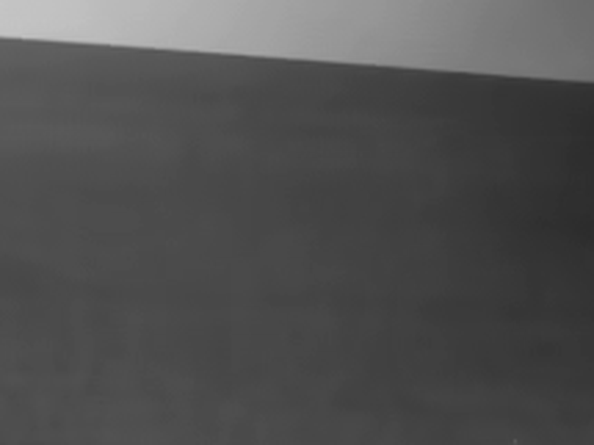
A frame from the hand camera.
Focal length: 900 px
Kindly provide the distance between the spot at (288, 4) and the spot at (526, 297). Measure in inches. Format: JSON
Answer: {"estimate_in": 11}
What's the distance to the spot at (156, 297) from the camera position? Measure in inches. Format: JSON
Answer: {"estimate_in": 15}
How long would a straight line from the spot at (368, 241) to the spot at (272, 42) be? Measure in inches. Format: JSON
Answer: {"estimate_in": 9}
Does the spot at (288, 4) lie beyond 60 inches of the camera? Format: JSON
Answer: {"estimate": false}
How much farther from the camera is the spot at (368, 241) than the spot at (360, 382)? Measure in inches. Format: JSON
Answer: {"estimate_in": 3}
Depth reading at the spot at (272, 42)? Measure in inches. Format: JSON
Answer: {"estimate_in": 25}
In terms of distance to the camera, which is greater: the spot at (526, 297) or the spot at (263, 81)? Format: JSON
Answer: {"estimate": "spot at (263, 81)"}
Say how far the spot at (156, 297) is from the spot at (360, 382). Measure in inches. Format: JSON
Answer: {"estimate_in": 4}
